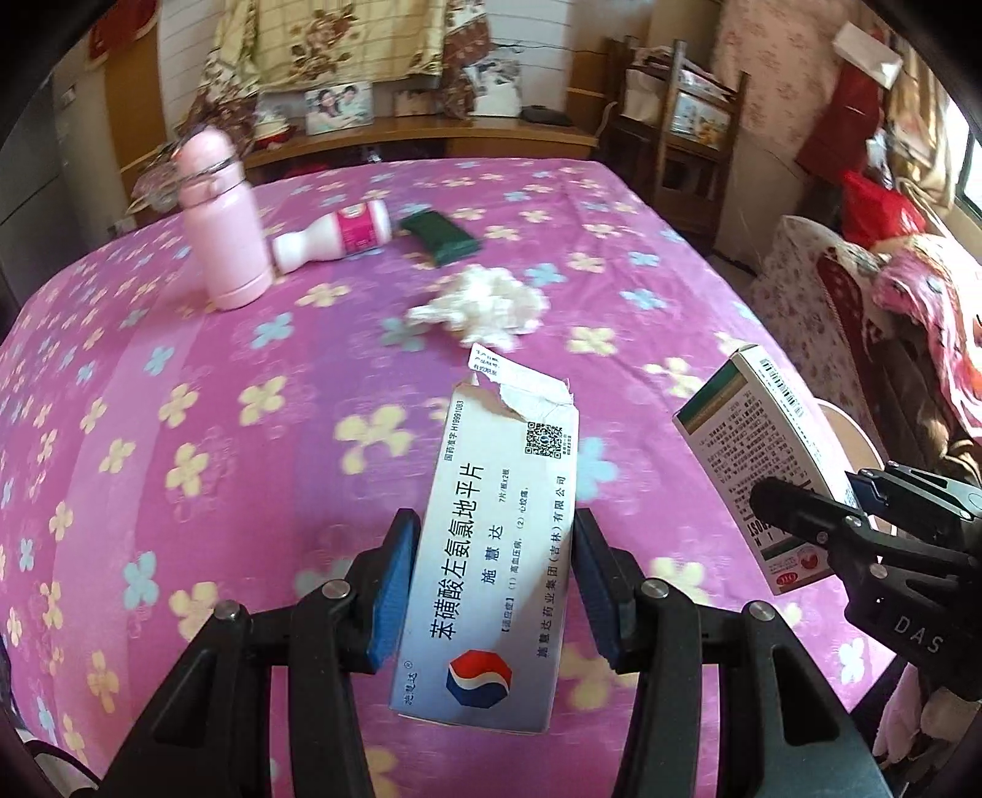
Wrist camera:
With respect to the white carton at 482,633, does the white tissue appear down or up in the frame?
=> up
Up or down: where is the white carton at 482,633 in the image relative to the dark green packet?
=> down
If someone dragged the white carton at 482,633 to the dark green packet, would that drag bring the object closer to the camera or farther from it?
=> farther
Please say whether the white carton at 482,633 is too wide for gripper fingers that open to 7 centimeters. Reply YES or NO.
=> NO
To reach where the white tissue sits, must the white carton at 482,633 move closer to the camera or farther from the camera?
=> farther
